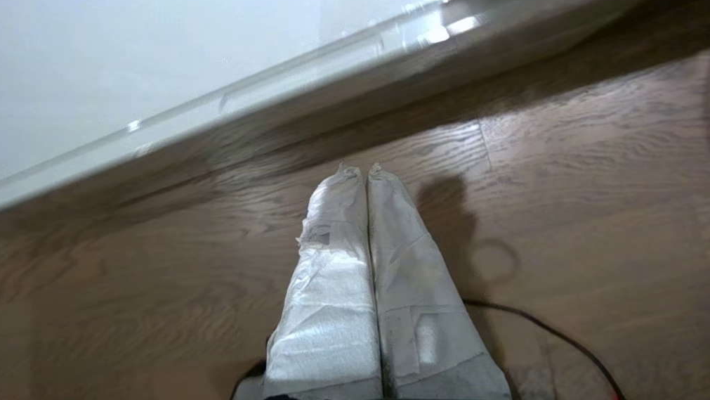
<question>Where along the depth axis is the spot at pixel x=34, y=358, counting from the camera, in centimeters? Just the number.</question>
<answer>118.6</answer>
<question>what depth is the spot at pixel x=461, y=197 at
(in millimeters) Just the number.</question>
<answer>878</answer>
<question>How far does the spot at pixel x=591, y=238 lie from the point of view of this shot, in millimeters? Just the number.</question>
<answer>839</answer>
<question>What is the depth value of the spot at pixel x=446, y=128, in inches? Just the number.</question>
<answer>34.1</answer>
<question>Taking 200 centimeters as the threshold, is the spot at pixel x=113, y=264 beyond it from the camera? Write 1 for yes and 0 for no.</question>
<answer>0</answer>
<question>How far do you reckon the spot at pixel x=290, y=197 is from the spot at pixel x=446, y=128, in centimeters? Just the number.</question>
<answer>34.6</answer>
